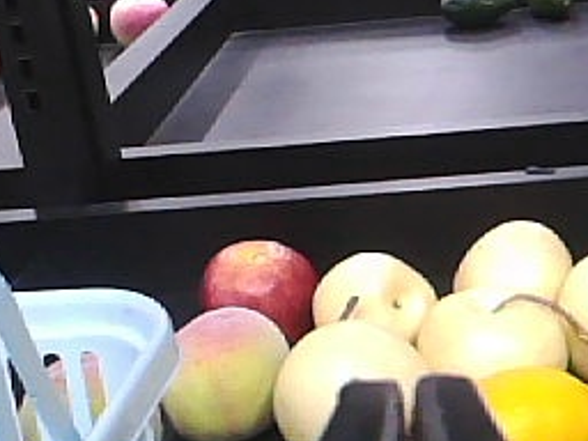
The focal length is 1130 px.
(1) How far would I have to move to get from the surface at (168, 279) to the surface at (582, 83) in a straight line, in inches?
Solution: 21.9 in.
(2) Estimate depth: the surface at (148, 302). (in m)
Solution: 0.483 m.
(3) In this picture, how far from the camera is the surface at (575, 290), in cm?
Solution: 63.8 cm.
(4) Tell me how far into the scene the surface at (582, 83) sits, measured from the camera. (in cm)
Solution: 119.0 cm.
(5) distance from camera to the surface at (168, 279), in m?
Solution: 0.850 m.
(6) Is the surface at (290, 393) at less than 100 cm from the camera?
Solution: Yes.
